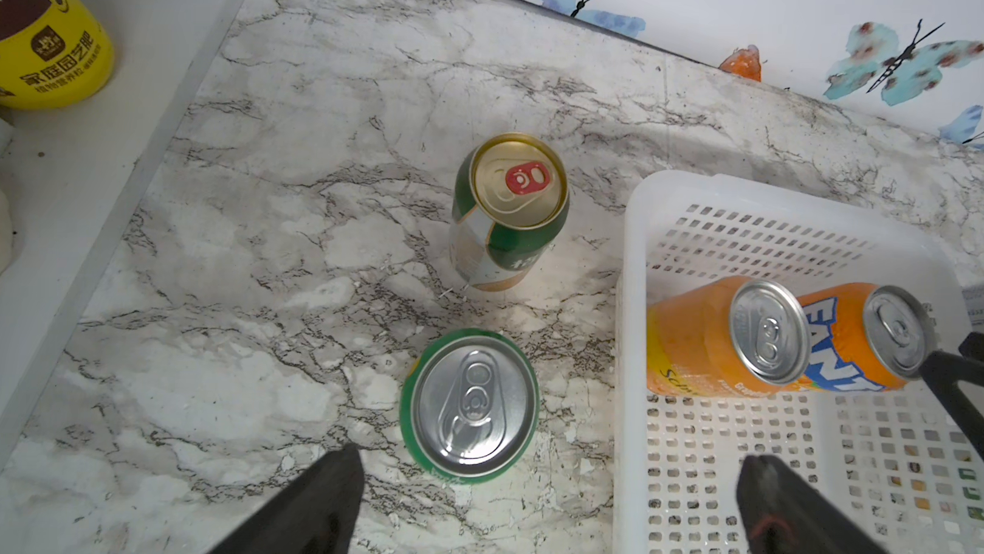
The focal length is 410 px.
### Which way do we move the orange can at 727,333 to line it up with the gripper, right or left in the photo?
Left.

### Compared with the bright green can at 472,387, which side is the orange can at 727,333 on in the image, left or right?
Right.

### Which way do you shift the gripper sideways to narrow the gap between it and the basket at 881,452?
Right.

